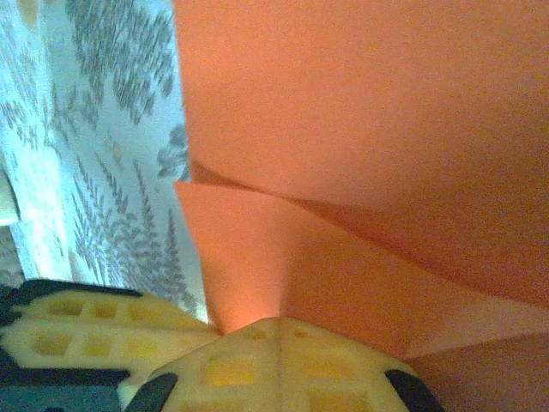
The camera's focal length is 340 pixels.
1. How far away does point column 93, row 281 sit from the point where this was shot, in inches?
9 in.
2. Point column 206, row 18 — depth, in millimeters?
It's about 84 mm away.
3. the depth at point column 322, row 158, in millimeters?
Its depth is about 70 mm.
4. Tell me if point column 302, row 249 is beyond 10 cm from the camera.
No
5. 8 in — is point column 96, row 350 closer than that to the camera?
Yes
